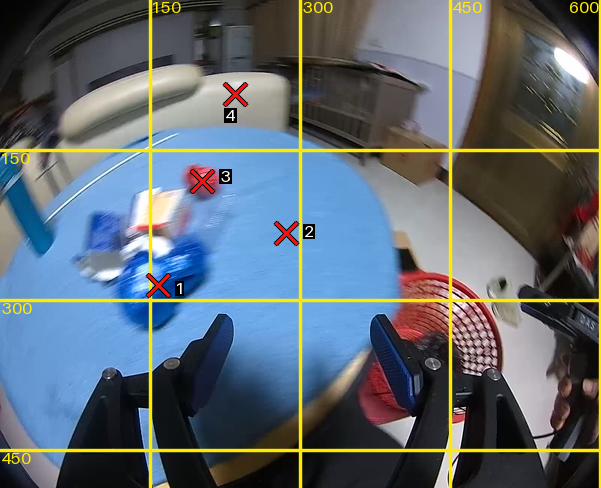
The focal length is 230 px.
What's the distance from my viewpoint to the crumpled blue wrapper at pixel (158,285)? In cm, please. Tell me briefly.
Maybe 17.5 cm.
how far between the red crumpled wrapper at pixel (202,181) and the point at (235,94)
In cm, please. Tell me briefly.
They're about 58.3 cm apart.
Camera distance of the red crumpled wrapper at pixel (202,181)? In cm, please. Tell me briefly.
The depth is 31.4 cm.
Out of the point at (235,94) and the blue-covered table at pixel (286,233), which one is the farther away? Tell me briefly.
The point at (235,94) is farther.
